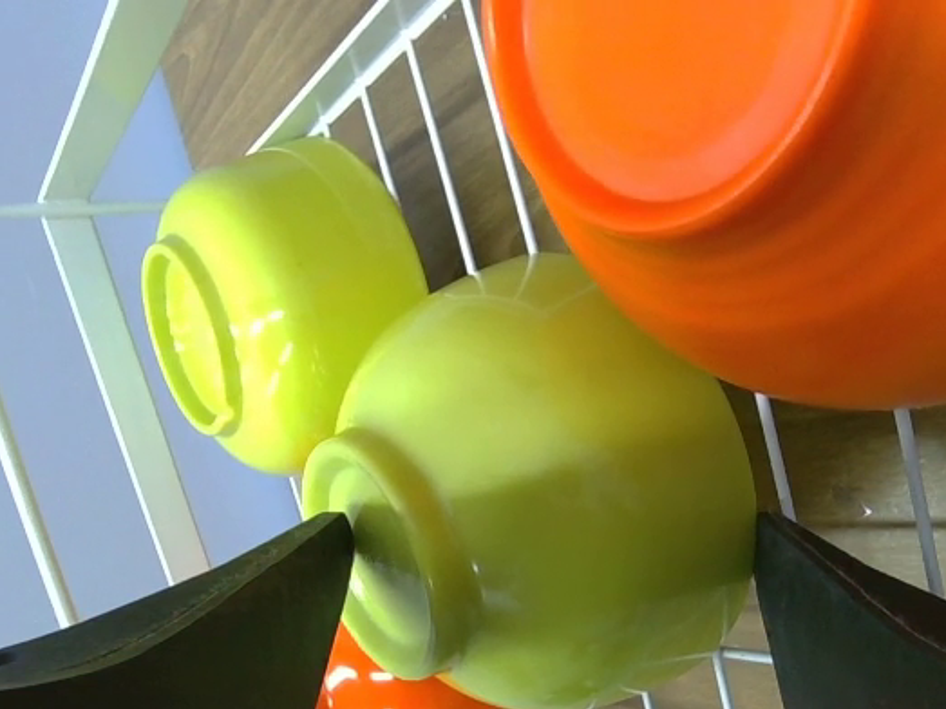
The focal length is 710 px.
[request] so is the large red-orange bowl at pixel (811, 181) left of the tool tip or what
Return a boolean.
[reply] false
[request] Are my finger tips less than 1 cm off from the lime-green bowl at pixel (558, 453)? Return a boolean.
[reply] false
